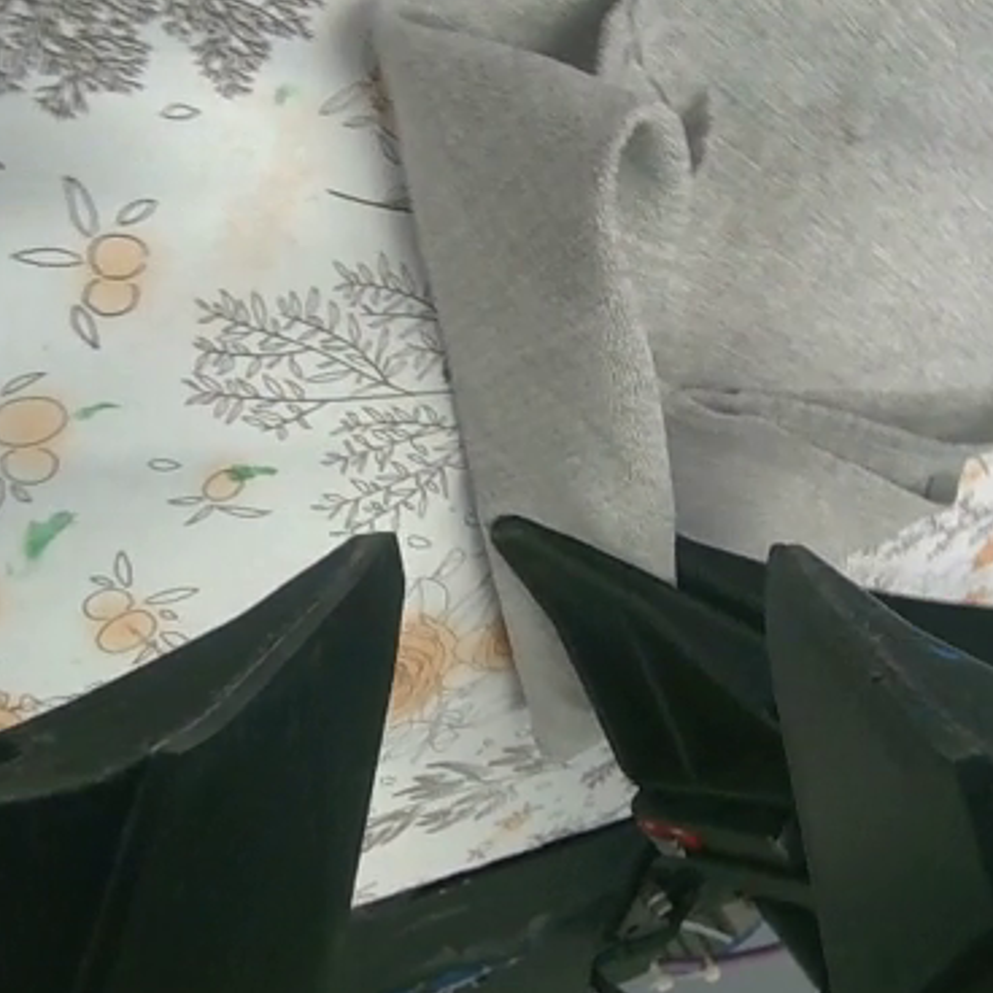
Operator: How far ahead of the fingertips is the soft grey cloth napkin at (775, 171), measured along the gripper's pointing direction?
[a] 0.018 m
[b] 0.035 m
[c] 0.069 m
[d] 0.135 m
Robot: [d] 0.135 m
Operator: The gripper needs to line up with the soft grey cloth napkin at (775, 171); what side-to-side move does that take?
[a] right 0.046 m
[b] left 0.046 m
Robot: [a] right 0.046 m
